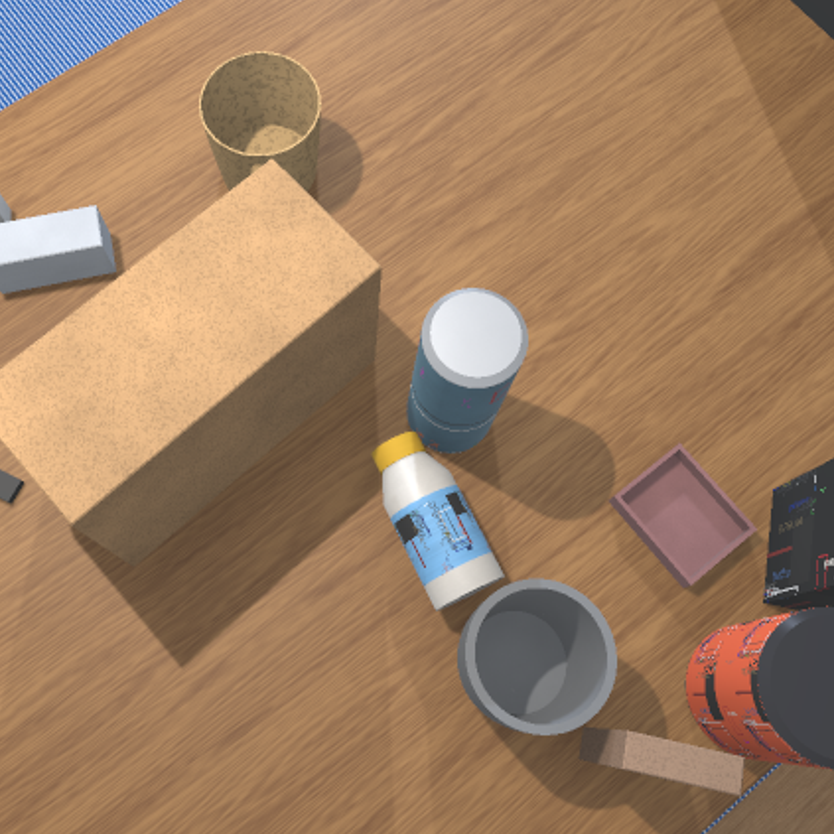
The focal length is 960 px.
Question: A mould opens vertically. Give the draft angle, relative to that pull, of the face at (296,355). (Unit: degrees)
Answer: 0

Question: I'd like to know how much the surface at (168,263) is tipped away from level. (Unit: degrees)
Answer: 0

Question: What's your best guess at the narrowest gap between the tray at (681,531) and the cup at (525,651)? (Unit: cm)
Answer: 7

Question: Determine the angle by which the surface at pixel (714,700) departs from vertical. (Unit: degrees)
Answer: 0

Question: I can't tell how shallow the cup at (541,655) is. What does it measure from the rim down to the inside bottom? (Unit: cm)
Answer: 7

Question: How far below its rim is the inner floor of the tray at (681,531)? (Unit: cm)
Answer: 1

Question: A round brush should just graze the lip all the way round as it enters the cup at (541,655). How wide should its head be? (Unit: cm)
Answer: 7

